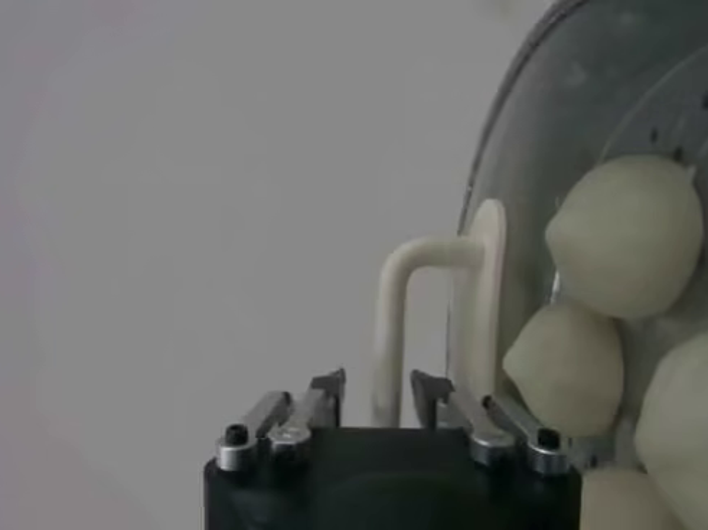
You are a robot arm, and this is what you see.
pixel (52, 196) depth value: 51 cm
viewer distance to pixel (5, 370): 50 cm
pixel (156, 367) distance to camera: 50 cm
